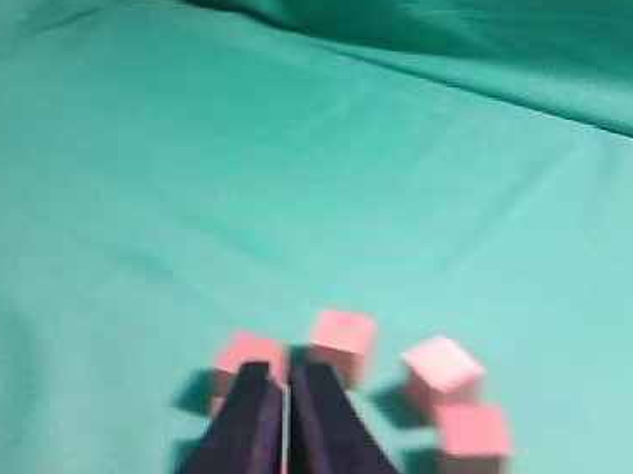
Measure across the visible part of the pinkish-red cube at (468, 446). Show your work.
True size ≈ 3.3 cm
Endpoints: (441, 448), (511, 445)
Size in the image = √((511 - 441)² + (448 - 445)²) = 70 px
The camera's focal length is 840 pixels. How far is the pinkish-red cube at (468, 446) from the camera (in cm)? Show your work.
Distance = focal length · true size / size in the image = 840 · 3.3 / 70 = 39.6 cm
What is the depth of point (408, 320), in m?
0.52
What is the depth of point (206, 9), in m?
0.96
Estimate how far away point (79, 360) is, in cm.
50.5
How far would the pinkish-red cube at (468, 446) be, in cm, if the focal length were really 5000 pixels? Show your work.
Distance = focal length · true size / size in the image = 5000 · 3.3 / 70 = 235.7 cm
